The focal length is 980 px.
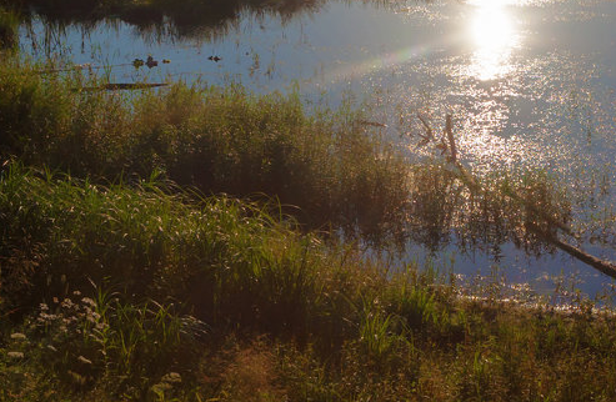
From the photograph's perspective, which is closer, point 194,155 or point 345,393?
point 345,393

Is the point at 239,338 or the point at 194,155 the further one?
the point at 194,155

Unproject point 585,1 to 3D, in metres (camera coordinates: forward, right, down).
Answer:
(15.40, 4.49, -3.22)

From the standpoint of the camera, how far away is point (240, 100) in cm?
991

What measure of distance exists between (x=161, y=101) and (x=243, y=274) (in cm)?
392

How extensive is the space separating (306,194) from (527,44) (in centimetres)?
588

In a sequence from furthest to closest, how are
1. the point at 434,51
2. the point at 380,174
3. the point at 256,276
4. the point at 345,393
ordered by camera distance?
1. the point at 434,51
2. the point at 380,174
3. the point at 256,276
4. the point at 345,393

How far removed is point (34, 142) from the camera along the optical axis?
9.25 m

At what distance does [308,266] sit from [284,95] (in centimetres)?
515

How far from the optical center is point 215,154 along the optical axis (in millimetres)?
9117

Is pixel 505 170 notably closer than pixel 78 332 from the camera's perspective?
No

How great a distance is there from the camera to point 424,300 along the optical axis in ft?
21.7

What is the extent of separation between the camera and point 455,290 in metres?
7.03

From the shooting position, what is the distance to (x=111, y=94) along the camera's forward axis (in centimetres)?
1053

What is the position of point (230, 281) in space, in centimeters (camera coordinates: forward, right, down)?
(655, -50, 52)

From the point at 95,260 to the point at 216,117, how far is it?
313cm

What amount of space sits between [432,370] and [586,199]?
3.44m

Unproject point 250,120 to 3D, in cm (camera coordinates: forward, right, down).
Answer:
(941, -54, -77)

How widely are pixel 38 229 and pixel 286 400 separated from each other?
2.46m

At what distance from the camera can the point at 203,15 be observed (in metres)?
15.8

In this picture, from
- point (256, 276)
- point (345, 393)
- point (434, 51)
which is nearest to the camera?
point (345, 393)

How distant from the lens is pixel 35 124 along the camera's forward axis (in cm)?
946

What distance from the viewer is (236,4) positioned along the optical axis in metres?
16.3
